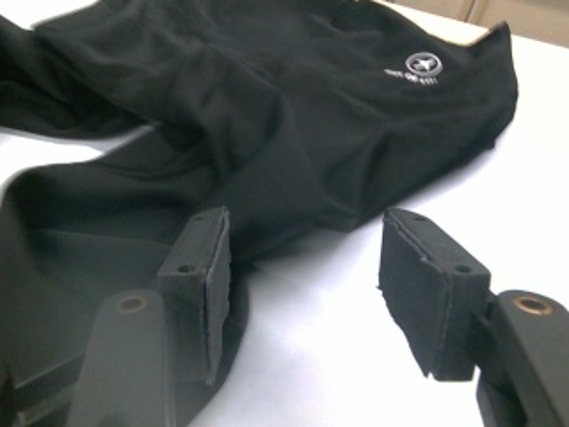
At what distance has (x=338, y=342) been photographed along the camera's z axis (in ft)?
0.514

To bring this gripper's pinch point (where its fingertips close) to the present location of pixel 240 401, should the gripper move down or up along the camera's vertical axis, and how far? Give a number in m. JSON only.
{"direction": "down", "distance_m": 0.062}

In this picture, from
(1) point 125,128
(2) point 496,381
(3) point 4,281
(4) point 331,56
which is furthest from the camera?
(4) point 331,56

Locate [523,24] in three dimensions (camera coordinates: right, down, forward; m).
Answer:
(0.716, -0.568, 1.173)

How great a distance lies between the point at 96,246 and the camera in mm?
153

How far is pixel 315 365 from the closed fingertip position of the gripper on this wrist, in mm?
65

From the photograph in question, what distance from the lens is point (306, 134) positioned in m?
0.225

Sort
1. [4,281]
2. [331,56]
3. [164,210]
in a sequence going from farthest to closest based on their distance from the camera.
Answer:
[331,56] > [164,210] > [4,281]

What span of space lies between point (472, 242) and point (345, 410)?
10.2 centimetres

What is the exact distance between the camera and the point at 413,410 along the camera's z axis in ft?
0.467

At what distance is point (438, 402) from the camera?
0.473ft

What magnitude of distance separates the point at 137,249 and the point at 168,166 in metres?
0.052

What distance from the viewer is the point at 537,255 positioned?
0.188 metres

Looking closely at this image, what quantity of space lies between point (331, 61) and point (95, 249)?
215 mm

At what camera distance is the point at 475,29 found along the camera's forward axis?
36.1cm

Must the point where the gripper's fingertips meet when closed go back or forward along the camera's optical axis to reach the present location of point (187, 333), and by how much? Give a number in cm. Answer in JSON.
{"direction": "back", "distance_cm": 4.7}

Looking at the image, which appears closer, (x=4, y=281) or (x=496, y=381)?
(x=496, y=381)

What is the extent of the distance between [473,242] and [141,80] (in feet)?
0.612

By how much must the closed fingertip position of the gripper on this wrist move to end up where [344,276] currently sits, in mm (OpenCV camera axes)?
(22, 22, 63)

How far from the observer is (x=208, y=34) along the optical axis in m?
0.293

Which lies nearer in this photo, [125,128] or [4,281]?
[4,281]

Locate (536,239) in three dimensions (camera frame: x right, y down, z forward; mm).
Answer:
(124, 13, 194)

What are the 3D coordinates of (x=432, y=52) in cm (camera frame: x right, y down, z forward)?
(11.0, -12.0, 28.9)

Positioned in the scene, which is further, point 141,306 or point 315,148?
point 315,148

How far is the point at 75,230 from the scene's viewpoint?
16.3 centimetres

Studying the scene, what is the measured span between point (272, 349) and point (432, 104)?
0.184 meters

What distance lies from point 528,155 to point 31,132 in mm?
298
